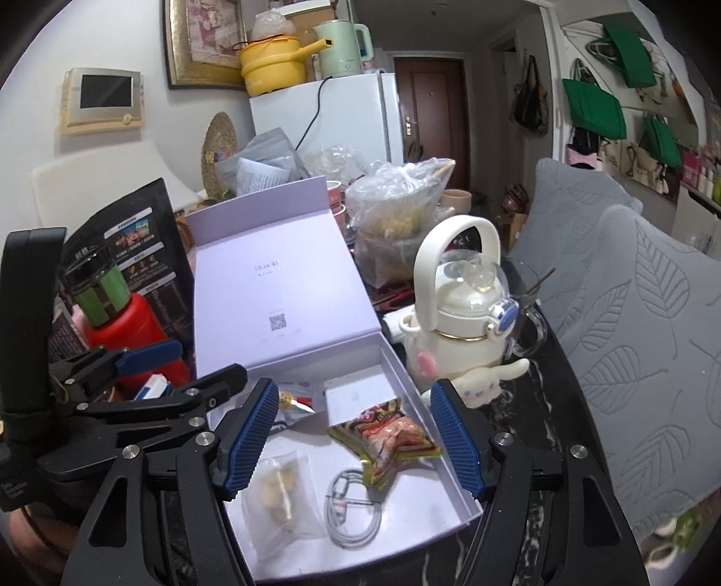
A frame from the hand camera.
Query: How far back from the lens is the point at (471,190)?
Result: Judging by eye, the point at (471,190) is 3241 mm from the camera.
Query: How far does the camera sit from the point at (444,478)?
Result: Along the camera's viewing axis, the point at (444,478) is 204 mm out.
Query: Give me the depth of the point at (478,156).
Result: From the viewpoint of this photo, the point at (478,156) is 2909 mm away.
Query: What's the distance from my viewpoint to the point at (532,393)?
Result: From the lens, the point at (532,393) is about 271 mm away.
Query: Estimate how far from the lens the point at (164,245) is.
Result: The range from the camera to the point at (164,245) is 317 mm.
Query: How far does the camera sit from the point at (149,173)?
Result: The z-distance from the camera to the point at (149,173) is 436 mm.
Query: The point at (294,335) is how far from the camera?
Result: In camera coordinates, the point at (294,335) has a depth of 306 mm.
